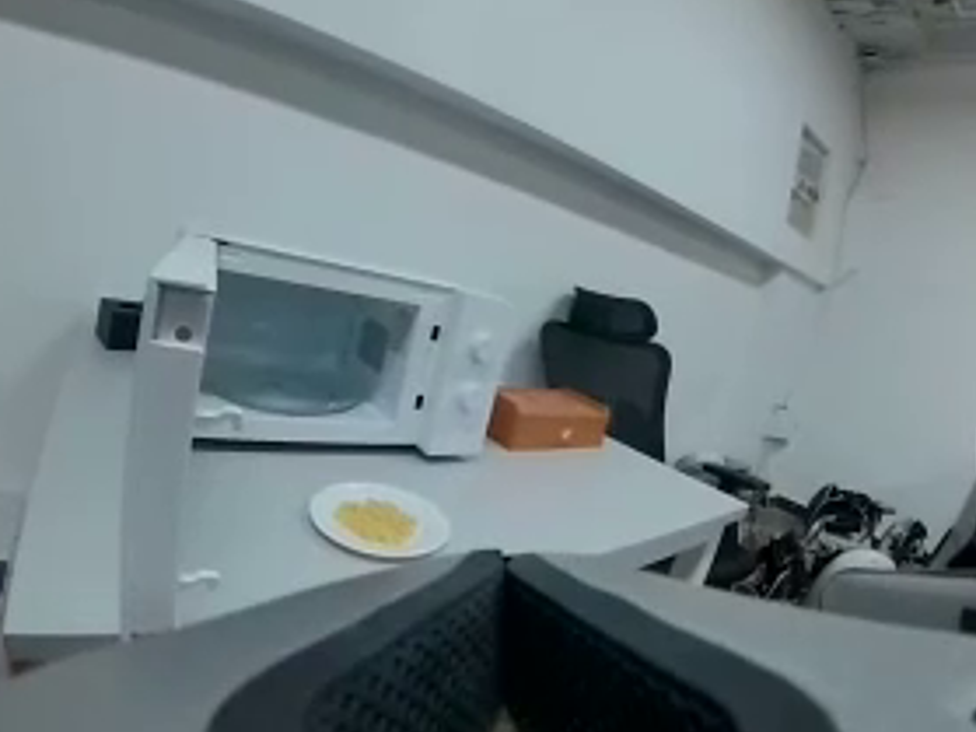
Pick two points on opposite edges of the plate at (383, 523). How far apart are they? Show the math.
Physical size ≈ 15.4 cm
Edge pixels: (308, 511), (450, 531)
Size in the image = √((450 − 308)² + (531 − 511)²) = 143 px
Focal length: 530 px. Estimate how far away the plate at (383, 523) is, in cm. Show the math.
Depth = focal length × physical size / size in the image = 530 × 15.4 / 143 = 57.1 cm
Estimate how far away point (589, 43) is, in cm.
155.9
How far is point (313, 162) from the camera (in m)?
1.27
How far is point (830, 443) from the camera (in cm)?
291.5
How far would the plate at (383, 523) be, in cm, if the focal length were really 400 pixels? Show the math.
Depth = focal length × physical size / size in the image = 400 × 15.4 / 143 = 43.1 cm
